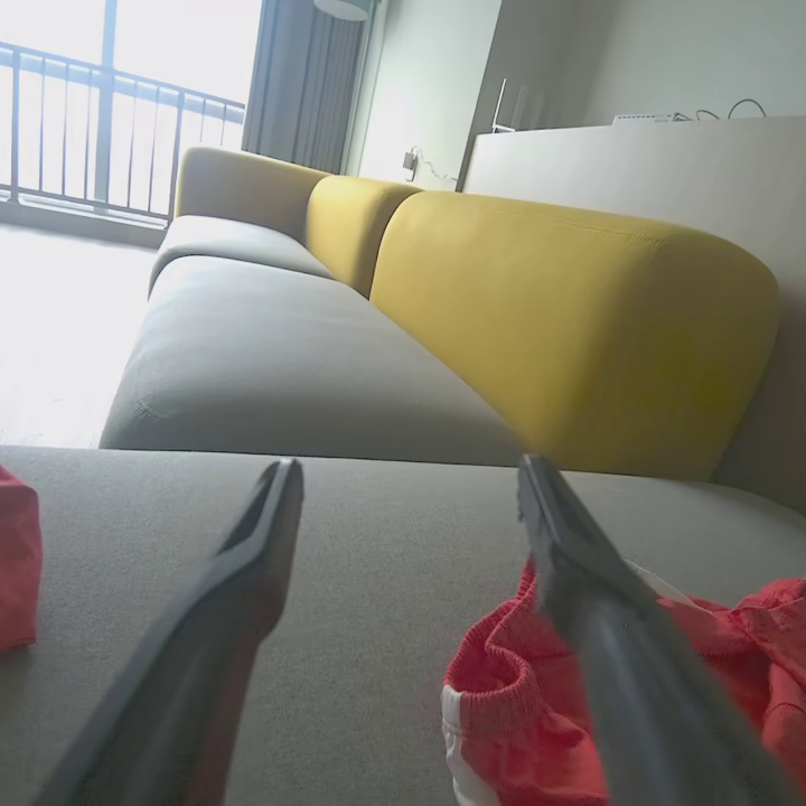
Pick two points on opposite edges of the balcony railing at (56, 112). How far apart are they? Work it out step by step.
Actual span ≈ 75.5 cm
Edge pixels: (36, 196), (69, 58)
Span in pixels = √((69 − 36)² + (196 − 58)²) = 142 px
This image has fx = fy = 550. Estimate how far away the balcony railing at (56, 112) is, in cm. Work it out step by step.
Depth = focal length × actual span ÷ span in pixels = 550 × 75.5 ÷ 142 = 292.4 cm
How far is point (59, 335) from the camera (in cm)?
163.9
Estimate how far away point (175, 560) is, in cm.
33.4
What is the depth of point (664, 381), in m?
0.752
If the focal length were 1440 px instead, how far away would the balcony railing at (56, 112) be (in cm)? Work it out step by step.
Depth = focal length × actual span ÷ span in pixels = 1440 × 75.5 ÷ 142 = 765.6 cm
